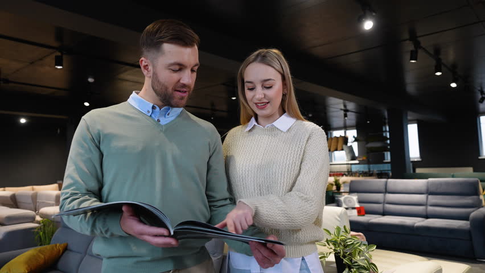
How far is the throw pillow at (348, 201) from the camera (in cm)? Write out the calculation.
Endpoints: (335, 202), (358, 200)
Actual size ≈ 35.4 cm
Size in pixels = √((358 - 335)² + (202 - 200)²) = 23 px
Focal length ≈ 350 px
Depth = focal length · actual size / size in pixels = 350 · 35.4 / 23 = 538.7 cm
